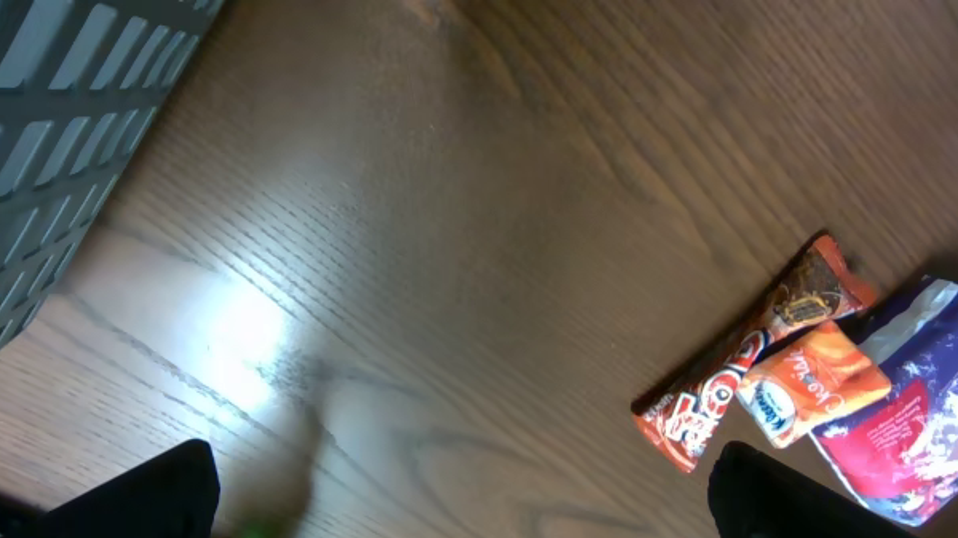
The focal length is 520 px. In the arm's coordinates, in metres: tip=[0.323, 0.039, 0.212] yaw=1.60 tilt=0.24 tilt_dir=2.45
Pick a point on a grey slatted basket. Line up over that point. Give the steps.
Grey slatted basket: at (43, 144)
Spot straight below the gripper: (401, 242)
Offset right in the image: about -0.109 m
Offset up in the image: about 0.057 m
Image right, in the arm's axes = (cos(yaw), sin(yaw)) = (cos(1.60), sin(1.60)) = (-0.029, 1.000)
Image up, in the arm's axes = (-sin(yaw), cos(yaw)) = (-1.000, -0.029)
Move = offset right * image right + offset up * image up = -0.109 * (-0.029, 1.000) + 0.057 * (-1.000, -0.029) = (-0.054, -0.111) m
Goal = tip + move = (0.323, 0.039) + (-0.054, -0.111) = (0.269, -0.072) m
Length of the move = sqrt((-0.054)^2 + (-0.111)^2) = 0.123 m
Lined up already (within 0.02 m)? 0.123 >= 0.02, so no
